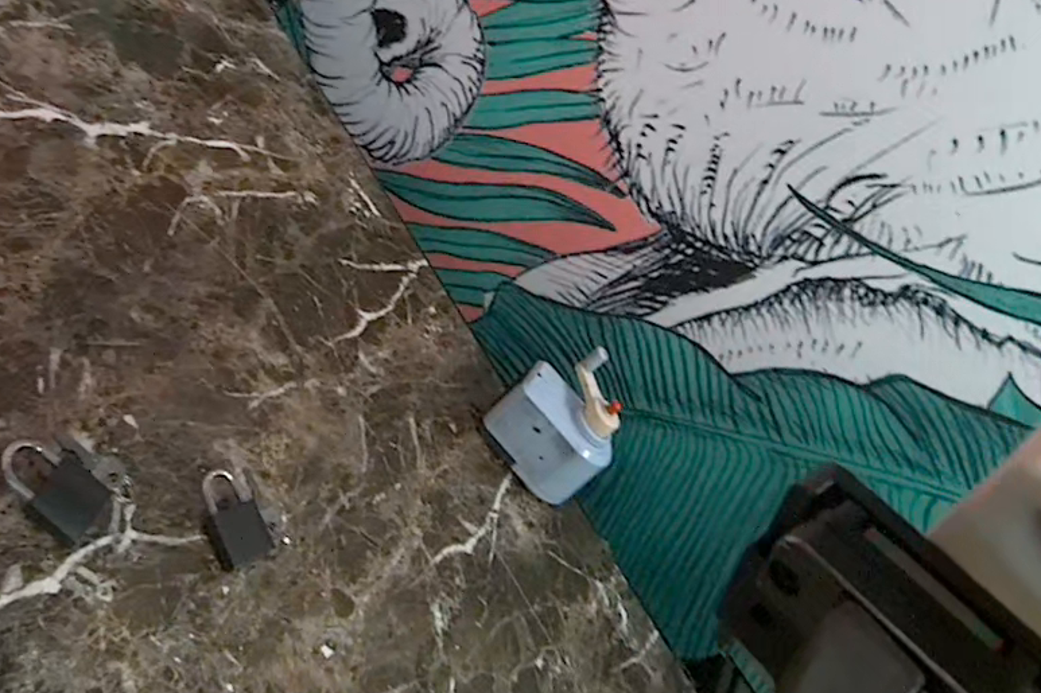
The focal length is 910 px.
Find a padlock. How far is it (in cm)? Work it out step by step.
Position in the image: (239, 529)
Edges: (214, 471), (252, 562)
Span in the image = √((252 - 214)² + (562 - 471)²) = 99 px
Real span ≈ 5.2 cm
Distance = focal length · real span / span in the image = 910 · 5.2 / 99 = 47.8 cm
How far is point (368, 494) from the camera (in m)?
0.584
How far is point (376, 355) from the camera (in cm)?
66.9
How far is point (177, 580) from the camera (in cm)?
44.9
